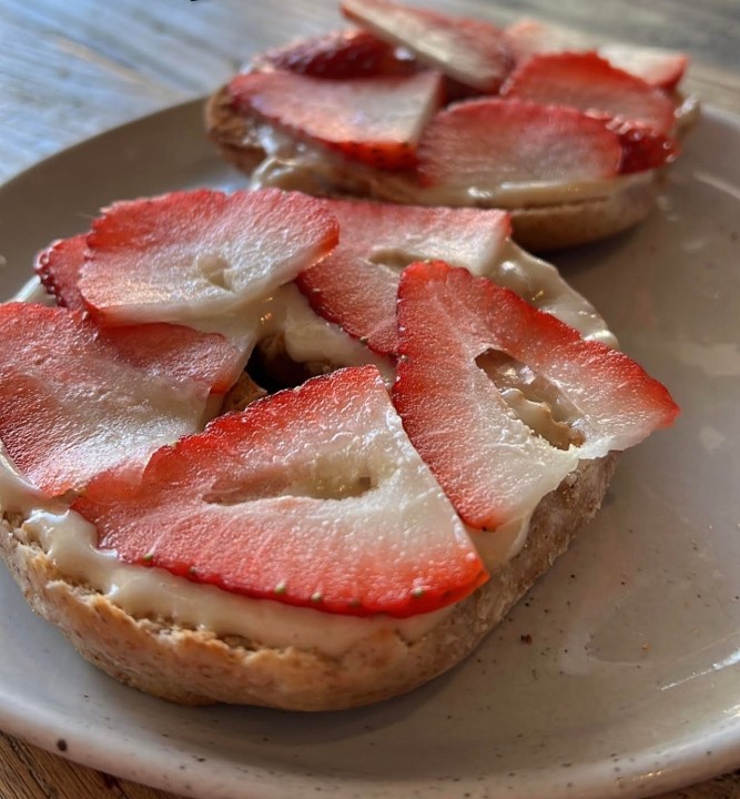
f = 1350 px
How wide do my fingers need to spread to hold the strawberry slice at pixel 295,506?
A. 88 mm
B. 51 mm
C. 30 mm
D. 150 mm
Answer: C.
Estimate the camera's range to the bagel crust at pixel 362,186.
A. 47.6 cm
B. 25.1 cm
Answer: B.
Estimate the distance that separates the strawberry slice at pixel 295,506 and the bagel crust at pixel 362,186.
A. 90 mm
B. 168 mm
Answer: A.
